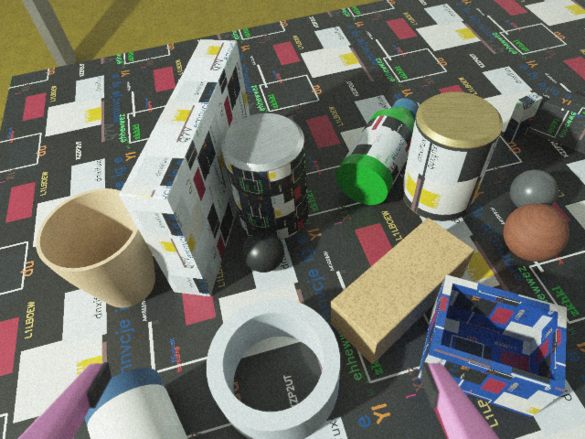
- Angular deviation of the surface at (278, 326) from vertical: 0 deg
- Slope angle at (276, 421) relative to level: 0 deg
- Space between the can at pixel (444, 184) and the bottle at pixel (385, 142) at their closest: 0.5 centimetres
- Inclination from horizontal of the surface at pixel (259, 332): 90 deg
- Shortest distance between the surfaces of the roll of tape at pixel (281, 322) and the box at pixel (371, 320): 1.6 centimetres
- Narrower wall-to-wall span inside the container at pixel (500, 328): 5.3 centimetres
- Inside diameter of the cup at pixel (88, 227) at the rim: 7.8 centimetres
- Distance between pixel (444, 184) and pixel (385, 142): 7.8 centimetres
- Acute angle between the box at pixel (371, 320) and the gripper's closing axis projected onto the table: 41 deg
